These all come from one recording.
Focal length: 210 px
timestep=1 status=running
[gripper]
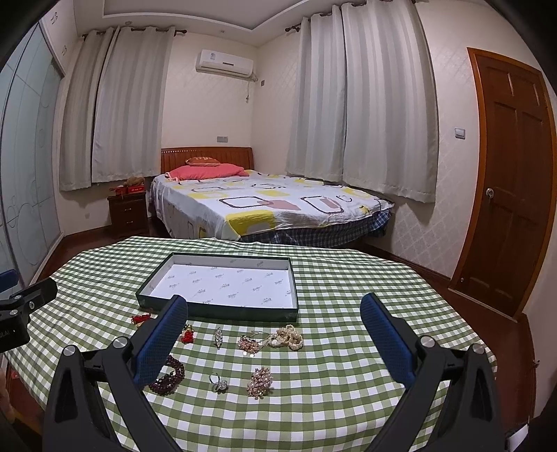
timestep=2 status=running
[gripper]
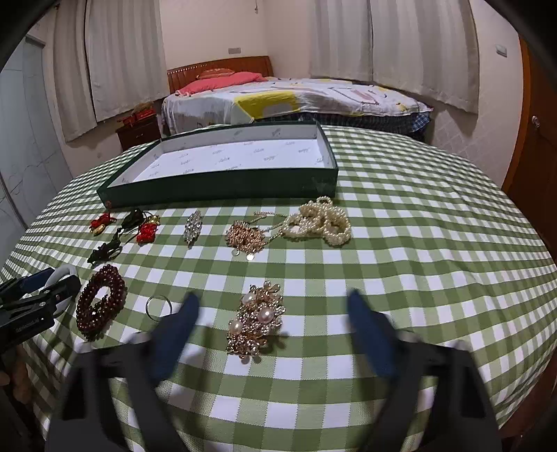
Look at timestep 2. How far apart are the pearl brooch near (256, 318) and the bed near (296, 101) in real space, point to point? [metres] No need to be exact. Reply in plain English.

I get 0.7 m.

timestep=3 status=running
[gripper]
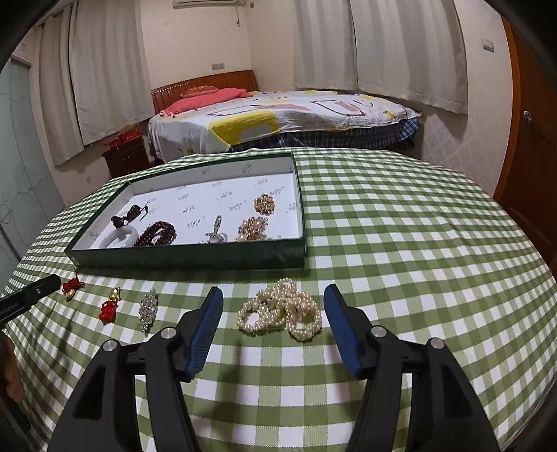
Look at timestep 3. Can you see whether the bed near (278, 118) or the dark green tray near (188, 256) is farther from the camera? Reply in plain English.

The bed.

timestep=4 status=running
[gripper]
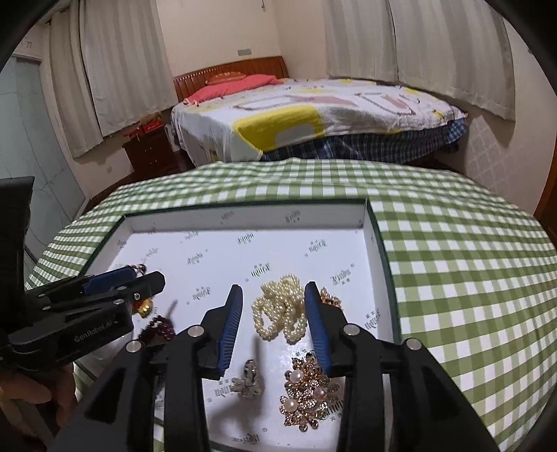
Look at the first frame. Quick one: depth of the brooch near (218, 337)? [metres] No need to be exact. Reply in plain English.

That's 0.3 m.

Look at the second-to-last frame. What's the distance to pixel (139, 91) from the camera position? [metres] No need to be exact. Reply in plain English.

Pixel (139, 91) sits about 1.6 m away.

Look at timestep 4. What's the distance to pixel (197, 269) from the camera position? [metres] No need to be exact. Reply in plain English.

Looks like 0.2 m.

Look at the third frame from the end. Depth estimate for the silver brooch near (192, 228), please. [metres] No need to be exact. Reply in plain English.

Depth: 0.2 m.

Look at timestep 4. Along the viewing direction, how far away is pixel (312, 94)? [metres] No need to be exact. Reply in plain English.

Somewhere near 0.7 m.

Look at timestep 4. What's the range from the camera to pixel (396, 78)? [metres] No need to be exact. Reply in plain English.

About 1.0 m.

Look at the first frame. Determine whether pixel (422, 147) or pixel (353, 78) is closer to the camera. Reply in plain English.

Pixel (422, 147), by the look of it.

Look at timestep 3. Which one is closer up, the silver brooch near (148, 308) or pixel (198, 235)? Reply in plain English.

I'd say the silver brooch near (148, 308).

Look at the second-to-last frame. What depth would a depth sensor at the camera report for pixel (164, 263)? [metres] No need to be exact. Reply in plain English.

Depth: 0.2 m.

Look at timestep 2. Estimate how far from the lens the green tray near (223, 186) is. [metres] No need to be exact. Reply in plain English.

0.2 m from the camera.

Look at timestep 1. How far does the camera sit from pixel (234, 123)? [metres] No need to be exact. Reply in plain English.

Its depth is about 2.8 m.

